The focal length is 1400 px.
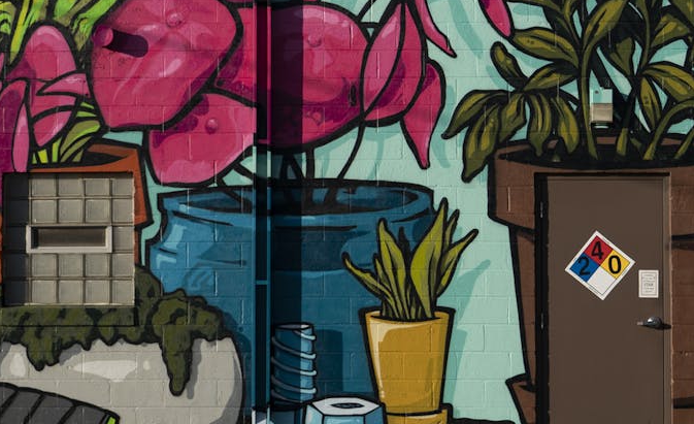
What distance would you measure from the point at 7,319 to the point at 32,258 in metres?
0.54

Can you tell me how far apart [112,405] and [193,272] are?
1290mm

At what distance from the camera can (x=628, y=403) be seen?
1162cm

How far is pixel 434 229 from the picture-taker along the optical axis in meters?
11.7

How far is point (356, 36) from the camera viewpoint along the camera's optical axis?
1179 centimetres

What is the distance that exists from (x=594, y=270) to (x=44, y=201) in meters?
4.67

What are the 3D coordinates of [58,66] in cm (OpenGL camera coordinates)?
(-242, 122, -1195)

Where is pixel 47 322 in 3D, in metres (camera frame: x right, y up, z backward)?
(-2.48, -0.91, -11.91)

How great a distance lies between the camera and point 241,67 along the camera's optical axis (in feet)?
38.6

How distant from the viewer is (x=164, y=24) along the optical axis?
1187 cm

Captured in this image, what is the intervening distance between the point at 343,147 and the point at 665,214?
109 inches

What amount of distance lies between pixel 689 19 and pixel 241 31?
3748 millimetres

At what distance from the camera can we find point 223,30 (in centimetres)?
1181

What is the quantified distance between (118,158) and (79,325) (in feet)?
4.67

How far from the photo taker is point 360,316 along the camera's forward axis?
1179cm

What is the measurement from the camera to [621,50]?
11.6m

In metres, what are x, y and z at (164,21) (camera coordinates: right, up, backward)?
(-1.53, 1.60, -11.87)

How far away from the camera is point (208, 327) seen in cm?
1183
